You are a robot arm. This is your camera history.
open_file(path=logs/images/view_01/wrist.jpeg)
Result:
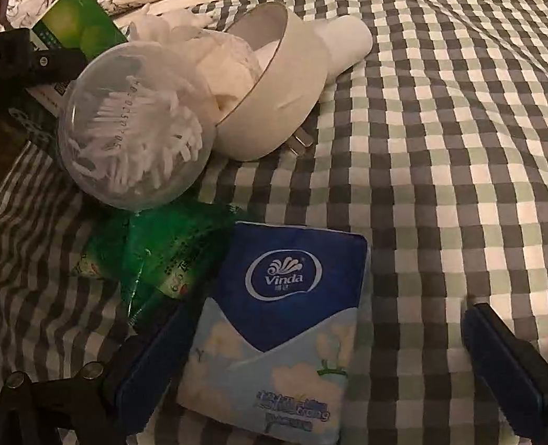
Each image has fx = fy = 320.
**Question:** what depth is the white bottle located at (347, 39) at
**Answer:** 17.0 cm.

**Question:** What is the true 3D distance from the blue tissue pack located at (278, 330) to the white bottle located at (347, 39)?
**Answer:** 16.7 cm.

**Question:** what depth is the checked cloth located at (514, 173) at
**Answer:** 11.9 cm.

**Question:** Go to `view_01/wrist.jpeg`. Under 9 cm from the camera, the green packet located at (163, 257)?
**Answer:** No.

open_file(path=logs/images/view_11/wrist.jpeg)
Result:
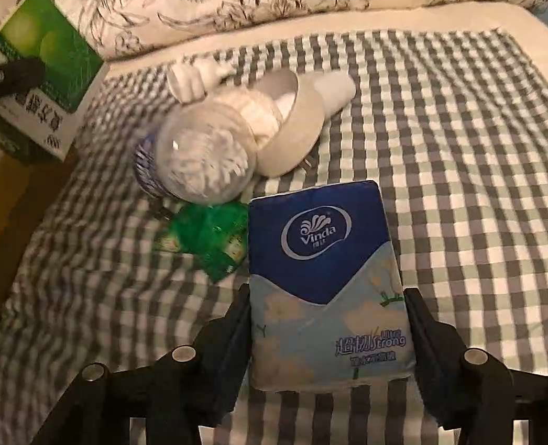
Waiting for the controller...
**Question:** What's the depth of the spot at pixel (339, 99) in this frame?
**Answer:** 26.0 cm.

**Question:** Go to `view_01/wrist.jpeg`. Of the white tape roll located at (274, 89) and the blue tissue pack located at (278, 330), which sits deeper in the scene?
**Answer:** The white tape roll.

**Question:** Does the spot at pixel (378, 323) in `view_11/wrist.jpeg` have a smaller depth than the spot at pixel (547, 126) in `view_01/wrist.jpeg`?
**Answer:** Yes.

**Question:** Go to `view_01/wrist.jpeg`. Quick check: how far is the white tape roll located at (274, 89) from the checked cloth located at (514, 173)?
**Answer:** 11.7 cm.

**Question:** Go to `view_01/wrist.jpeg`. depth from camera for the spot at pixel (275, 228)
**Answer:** 12.2 cm.

